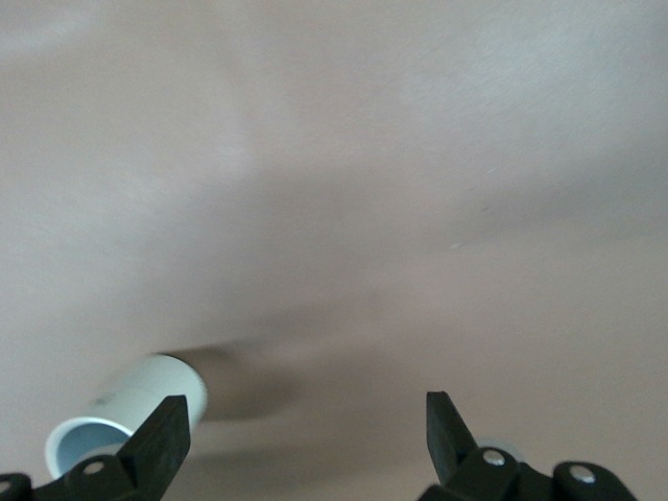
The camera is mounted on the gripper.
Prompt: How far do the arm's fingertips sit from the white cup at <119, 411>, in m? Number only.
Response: 0.204

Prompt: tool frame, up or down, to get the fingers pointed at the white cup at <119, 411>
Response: down

